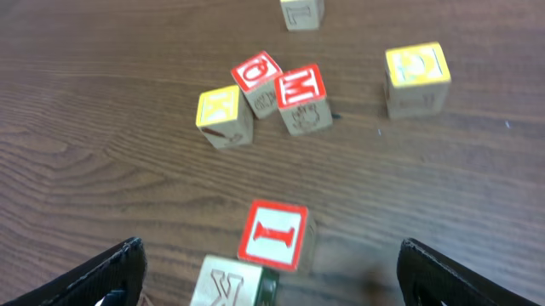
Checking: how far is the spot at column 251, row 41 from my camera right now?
264 millimeters
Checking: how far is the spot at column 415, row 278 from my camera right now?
84 millimeters
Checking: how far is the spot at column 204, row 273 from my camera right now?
130 millimeters
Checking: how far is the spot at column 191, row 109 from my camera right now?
239 millimeters
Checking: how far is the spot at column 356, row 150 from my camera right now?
173 millimeters
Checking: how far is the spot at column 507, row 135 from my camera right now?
151 millimeters
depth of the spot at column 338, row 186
164 millimeters
